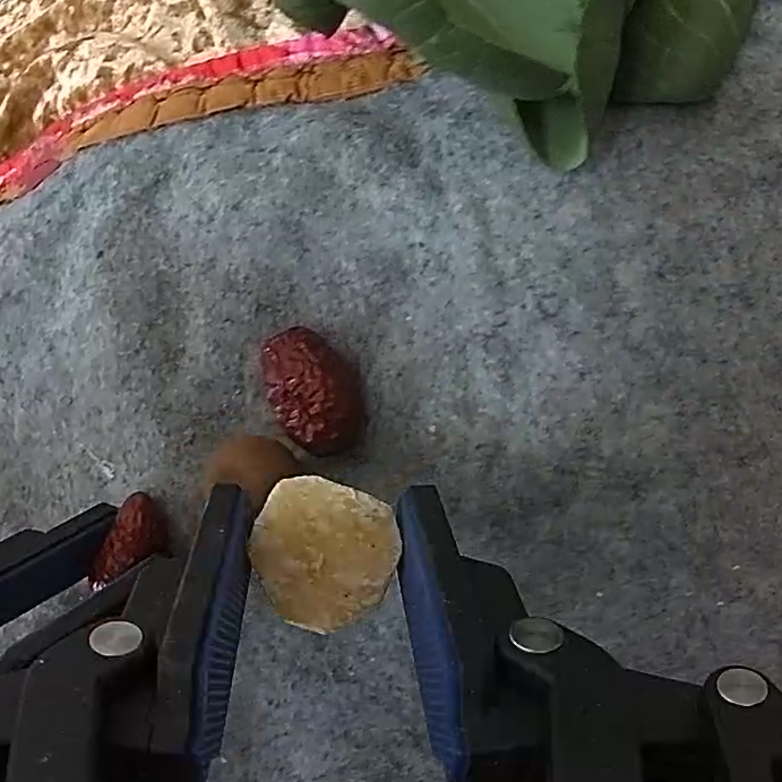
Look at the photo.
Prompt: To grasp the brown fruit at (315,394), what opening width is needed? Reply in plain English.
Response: Side to side, the width of the brown fruit at (315,394) is about 2.0 centimetres.

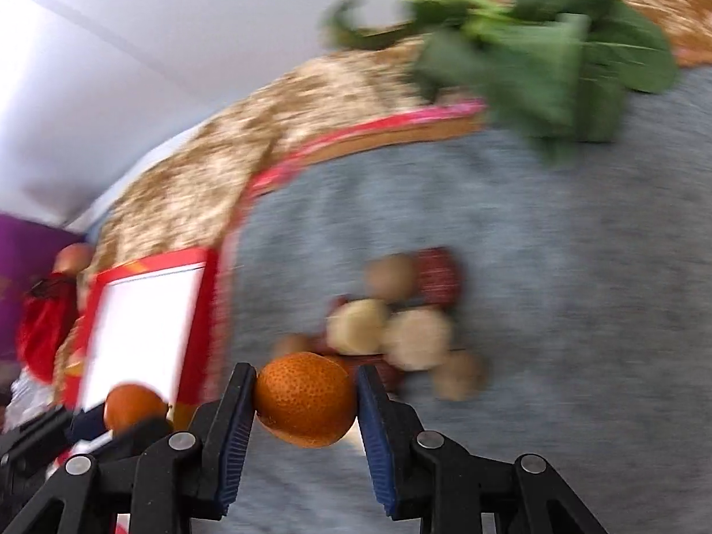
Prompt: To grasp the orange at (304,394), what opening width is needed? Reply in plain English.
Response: Side to side, the width of the orange at (304,394) is about 3.4 centimetres.

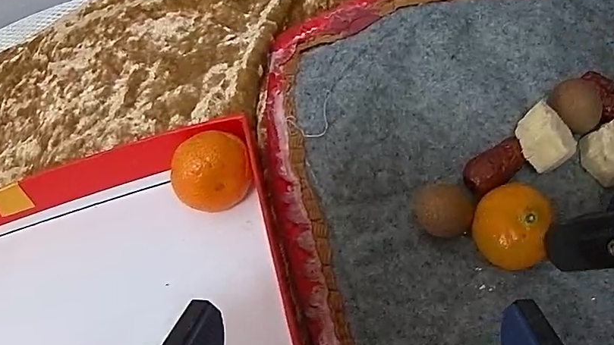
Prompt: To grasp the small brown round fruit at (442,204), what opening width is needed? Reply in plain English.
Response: Side to side, the width of the small brown round fruit at (442,204) is about 2.4 centimetres.

